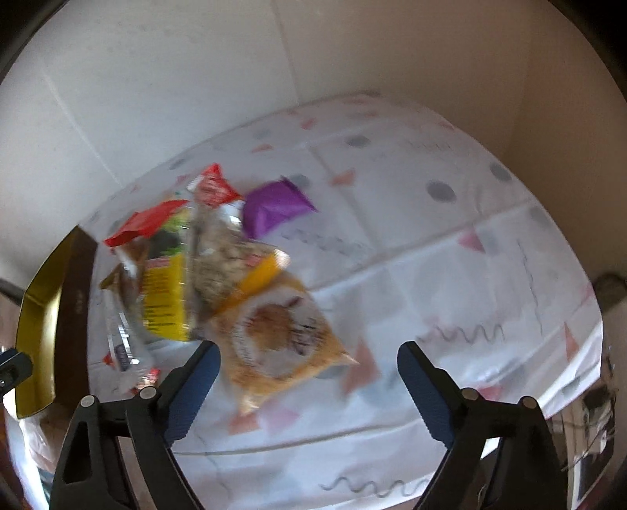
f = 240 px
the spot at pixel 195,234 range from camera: 18.7cm
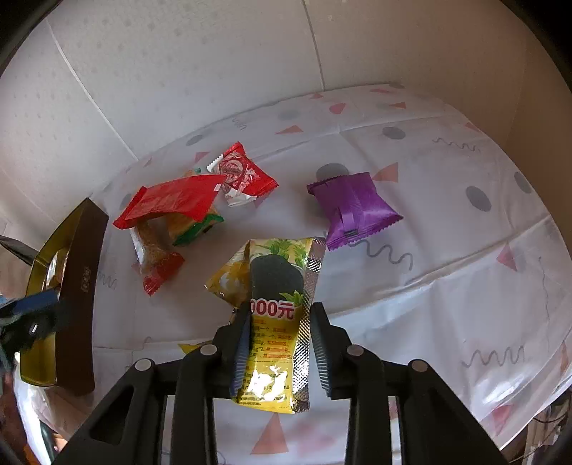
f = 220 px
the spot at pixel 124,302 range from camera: 17.8cm
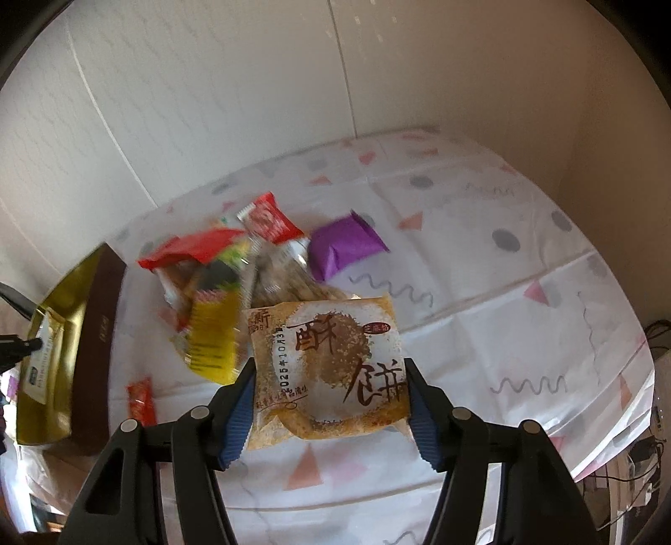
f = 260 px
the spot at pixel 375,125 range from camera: 38.2cm
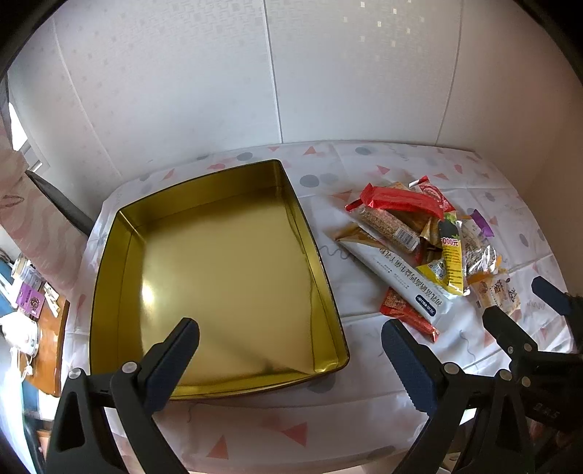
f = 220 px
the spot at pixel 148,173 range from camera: 40.5cm
